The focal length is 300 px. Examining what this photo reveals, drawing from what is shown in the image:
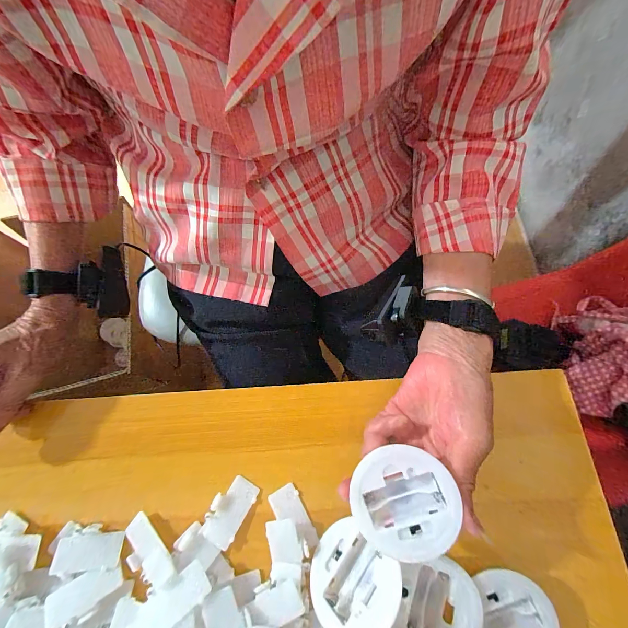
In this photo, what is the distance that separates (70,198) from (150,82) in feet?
0.625

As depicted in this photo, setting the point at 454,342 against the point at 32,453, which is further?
the point at 32,453

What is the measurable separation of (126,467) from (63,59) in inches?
11.55

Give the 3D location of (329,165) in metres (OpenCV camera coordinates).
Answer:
(0.013, -0.128, 0.255)

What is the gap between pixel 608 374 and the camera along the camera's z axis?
37.8 cm

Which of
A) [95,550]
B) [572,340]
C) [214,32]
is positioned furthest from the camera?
[572,340]

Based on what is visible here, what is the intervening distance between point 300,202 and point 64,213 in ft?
0.747

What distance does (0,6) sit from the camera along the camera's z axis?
0.452 ft

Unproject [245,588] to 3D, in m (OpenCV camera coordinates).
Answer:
(-0.050, 0.201, 0.216)

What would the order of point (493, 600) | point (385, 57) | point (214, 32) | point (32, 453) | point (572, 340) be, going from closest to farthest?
point (214, 32)
point (385, 57)
point (493, 600)
point (32, 453)
point (572, 340)

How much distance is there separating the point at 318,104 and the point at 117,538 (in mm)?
344

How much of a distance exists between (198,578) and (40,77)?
1.188 feet

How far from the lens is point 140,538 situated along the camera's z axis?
231 mm

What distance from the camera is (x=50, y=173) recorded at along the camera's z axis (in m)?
0.272

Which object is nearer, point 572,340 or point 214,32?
point 214,32

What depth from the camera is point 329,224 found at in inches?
11.18

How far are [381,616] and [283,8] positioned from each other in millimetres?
328

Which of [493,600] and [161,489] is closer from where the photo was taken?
[493,600]

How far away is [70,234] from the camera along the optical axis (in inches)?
11.27

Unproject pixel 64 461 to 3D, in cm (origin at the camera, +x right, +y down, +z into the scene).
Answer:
(-21.9, 12.9, 26.0)

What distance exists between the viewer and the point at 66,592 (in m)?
0.217

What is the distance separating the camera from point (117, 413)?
272mm

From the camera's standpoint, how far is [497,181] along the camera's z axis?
254mm
